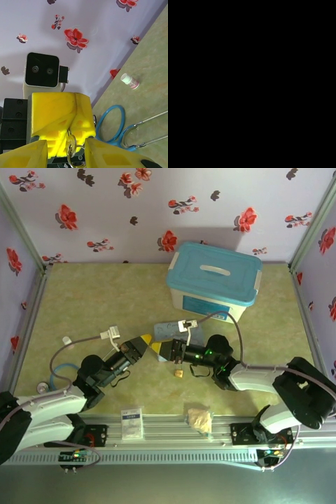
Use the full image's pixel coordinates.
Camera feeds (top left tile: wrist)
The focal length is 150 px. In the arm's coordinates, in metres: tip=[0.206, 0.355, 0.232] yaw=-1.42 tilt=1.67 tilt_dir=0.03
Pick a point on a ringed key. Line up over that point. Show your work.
Ringed key: pixel (72, 145)
Spot straight below the gripper: (73, 150)
Offset right in the picture: about 0.000 m
Offset up in the picture: about 0.005 m
Picture right, in the arm's axes = (cos(yaw), sin(yaw)) = (cos(-1.42), sin(-1.42)) = (0.150, -0.989)
Picture up, in the arm's axes = (-sin(yaw), cos(yaw)) = (0.989, 0.150)
Move = offset right * picture right + offset up * picture up = 0.000 * (0.150, -0.989) + 0.005 * (0.989, 0.150) = (0.005, 0.001) m
Target = tip + move = (0.206, 0.355) + (0.005, 0.001) = (0.211, 0.356) m
Distance to move = sqrt(0.005^2 + 0.001^2) = 0.005 m
Lined up already (within 0.02 m)? 0.005 < 0.02, so yes
